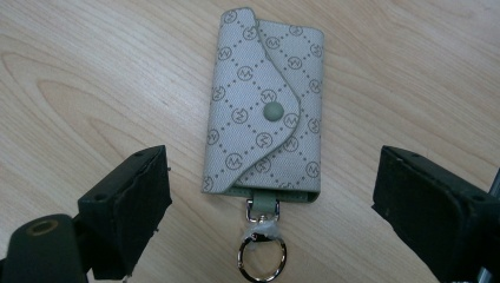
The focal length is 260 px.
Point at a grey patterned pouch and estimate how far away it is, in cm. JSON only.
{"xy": [263, 138], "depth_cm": 12.9}
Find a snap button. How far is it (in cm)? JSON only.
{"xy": [272, 109], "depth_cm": 13.2}
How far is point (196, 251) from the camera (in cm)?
13.9
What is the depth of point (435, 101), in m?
0.172
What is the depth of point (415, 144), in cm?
16.5
